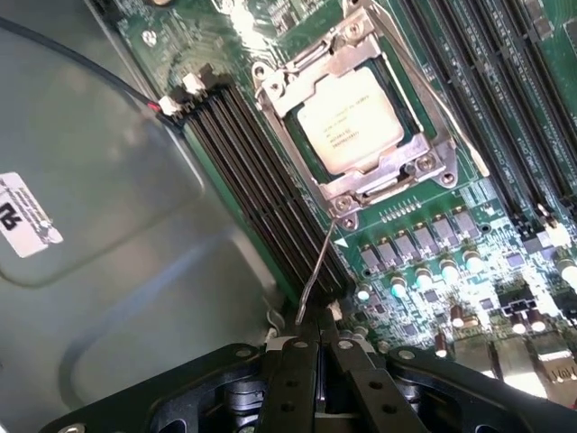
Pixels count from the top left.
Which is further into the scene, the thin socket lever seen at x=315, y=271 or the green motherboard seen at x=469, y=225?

the thin socket lever

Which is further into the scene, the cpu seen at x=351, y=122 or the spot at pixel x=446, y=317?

the spot at pixel x=446, y=317

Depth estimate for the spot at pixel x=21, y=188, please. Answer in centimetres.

12.9 cm

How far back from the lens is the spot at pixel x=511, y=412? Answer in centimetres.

7.5 cm

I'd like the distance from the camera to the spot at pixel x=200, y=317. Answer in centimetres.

17.6 cm

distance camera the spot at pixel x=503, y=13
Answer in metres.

0.143 m

